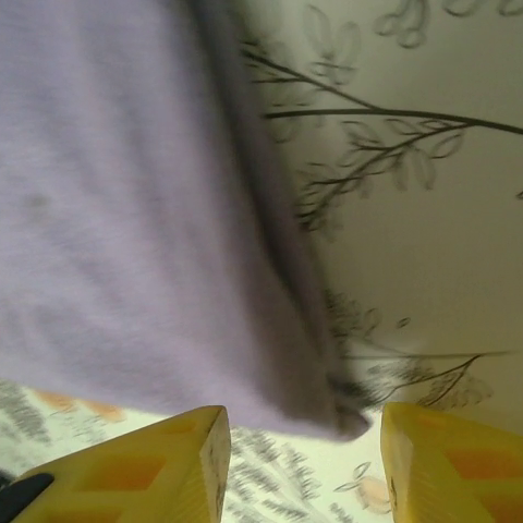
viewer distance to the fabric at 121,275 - 0.122 meters
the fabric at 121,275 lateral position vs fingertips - left: 0.052 meters
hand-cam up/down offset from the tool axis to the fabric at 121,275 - up: 0.017 meters
